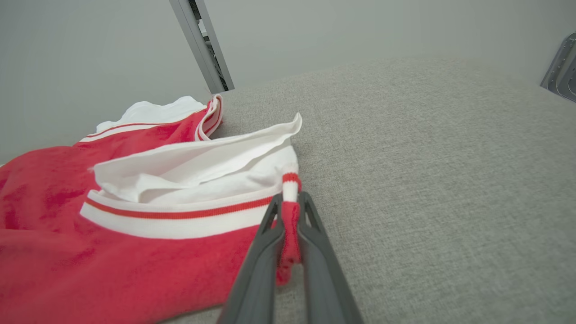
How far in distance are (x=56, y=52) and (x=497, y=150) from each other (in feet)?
2.664

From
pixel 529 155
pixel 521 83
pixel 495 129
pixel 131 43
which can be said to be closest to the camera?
pixel 529 155

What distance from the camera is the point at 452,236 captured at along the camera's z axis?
0.114 meters

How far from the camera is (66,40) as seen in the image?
474 millimetres

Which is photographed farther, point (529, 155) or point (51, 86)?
point (51, 86)

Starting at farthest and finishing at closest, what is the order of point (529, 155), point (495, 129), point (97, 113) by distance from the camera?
1. point (97, 113)
2. point (495, 129)
3. point (529, 155)

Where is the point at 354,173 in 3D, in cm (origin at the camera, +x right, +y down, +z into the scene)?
(4.5, -0.4, 15.2)

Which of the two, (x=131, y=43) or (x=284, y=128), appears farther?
(x=131, y=43)

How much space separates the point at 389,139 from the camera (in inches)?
6.81

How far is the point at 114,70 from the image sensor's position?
0.532m

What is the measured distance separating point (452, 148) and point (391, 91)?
0.330 feet

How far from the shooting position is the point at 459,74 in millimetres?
243

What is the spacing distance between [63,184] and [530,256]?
0.314 meters

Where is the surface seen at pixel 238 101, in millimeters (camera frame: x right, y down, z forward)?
(-62, -96, 276)

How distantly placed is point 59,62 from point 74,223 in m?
0.623

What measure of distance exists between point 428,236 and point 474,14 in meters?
0.724

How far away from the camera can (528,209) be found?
4.66 inches

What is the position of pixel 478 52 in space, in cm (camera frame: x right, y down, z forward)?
(52.6, -35.1, 59.2)

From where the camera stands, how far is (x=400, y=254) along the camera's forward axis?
11.1 centimetres

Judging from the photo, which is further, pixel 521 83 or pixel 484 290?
pixel 521 83

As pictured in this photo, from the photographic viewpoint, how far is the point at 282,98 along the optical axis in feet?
0.849

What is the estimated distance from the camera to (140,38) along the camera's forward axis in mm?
496
